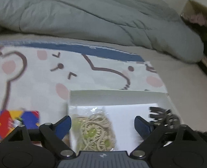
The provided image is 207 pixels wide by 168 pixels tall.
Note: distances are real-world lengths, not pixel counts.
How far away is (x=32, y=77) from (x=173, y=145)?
0.30 meters

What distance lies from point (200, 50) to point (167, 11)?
0.46 meters

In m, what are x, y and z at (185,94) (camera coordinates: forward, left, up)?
(0.487, -0.394, -0.044)

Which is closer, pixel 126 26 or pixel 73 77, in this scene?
pixel 73 77

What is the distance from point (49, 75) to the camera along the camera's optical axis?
287 mm

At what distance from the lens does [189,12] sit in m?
1.00

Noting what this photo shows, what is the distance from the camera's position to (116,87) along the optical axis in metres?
0.35

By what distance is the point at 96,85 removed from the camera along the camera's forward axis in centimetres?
32.6

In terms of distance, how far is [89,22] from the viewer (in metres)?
0.49

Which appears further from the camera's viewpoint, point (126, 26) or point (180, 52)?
point (180, 52)

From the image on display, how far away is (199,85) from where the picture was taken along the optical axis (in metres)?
0.65

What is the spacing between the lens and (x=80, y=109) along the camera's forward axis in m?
0.26

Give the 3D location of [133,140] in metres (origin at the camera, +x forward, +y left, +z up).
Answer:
(0.243, -0.066, -0.124)

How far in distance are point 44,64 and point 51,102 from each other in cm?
11.3

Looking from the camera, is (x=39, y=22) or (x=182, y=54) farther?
(x=182, y=54)

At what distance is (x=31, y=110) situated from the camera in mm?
216

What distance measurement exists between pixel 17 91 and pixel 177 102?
1.747 feet

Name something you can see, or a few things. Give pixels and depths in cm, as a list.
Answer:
- white open box [119,96]: 28.2 cm
- colourful small box [18,120]: 17.7 cm
